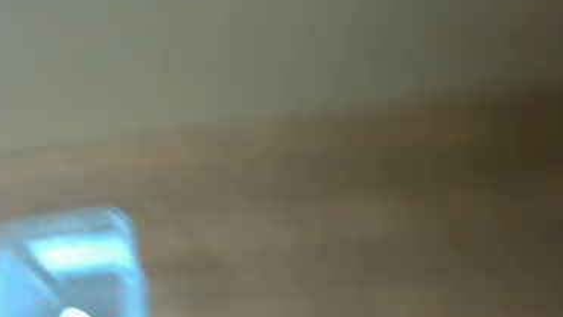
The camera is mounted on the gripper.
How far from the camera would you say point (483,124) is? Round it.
66 cm
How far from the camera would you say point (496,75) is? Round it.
68 cm
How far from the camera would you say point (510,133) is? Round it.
65 cm
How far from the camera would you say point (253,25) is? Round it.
54 cm
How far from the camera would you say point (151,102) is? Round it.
60 cm
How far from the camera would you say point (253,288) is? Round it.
51 cm
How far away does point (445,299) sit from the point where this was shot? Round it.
51 cm
